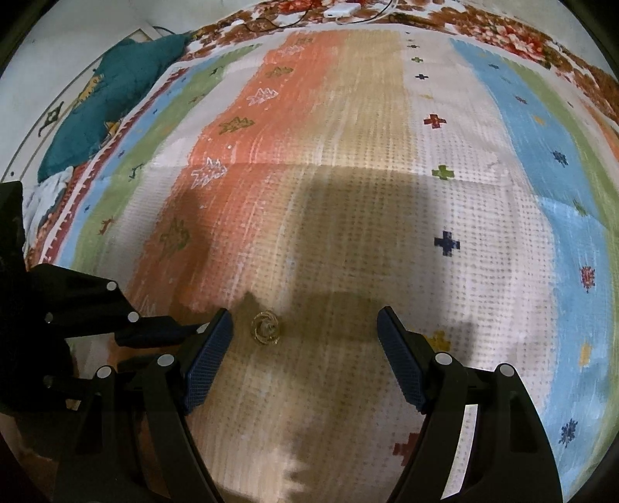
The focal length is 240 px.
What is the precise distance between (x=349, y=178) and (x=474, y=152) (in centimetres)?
10.6

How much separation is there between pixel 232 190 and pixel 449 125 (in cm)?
19.0

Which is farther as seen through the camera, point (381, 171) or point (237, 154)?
point (237, 154)

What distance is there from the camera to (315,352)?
11.5 cm

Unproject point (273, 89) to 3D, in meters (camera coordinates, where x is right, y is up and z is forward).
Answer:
(-0.042, 0.196, 0.235)

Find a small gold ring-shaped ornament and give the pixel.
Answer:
[266, 328]

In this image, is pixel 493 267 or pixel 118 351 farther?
pixel 118 351

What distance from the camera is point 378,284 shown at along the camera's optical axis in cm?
12.2

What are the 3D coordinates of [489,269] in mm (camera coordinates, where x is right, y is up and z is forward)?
(103, -9, 107)

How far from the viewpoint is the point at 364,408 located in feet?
0.32

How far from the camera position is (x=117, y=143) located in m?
0.33

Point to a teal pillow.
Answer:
[112,97]

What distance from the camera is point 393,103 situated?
18.1 centimetres

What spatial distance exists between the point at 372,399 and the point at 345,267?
0.07 metres

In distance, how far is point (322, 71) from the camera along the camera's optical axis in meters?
0.23

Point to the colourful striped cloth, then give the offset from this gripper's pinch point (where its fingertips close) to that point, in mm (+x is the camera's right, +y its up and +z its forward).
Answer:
(387, 155), offset (56, 107, 26)

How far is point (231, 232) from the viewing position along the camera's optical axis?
15.6 cm

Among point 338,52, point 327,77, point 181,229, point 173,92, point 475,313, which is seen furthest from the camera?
point 173,92

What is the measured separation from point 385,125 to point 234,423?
0.775 feet

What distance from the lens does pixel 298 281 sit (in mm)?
133
